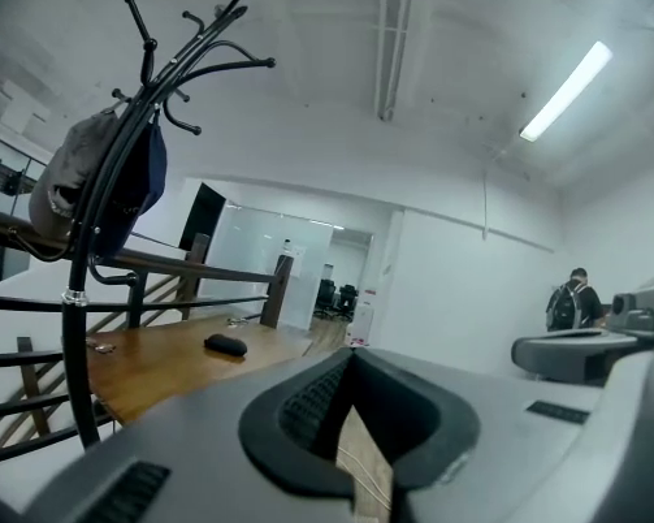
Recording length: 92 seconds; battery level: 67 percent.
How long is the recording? 92 seconds
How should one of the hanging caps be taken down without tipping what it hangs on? Lift it gently off its hook
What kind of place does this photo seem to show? It looks like an indoor office or workspace with white walls.
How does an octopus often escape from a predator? It often squirts a cloud of ink and jets away.
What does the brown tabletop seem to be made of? Wood
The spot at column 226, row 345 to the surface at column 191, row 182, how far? 3.76 m
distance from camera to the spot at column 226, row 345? 0.72 m
